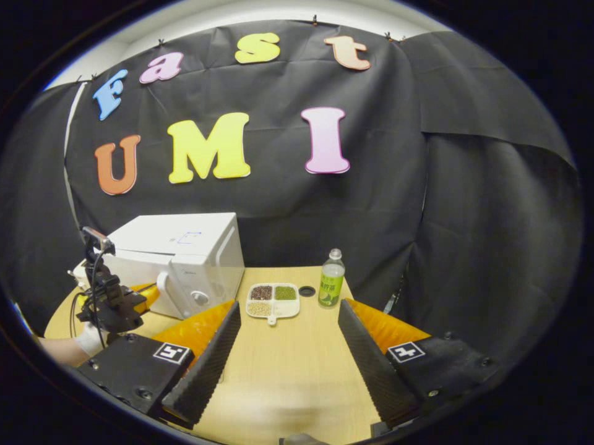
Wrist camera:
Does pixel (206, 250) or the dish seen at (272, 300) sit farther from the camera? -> The dish seen at (272, 300).
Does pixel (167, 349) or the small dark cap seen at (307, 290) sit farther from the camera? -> The small dark cap seen at (307, 290).
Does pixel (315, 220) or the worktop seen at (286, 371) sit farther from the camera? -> Pixel (315, 220).
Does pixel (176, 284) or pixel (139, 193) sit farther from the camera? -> Pixel (139, 193).
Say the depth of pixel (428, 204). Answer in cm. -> 71.0 centimetres.
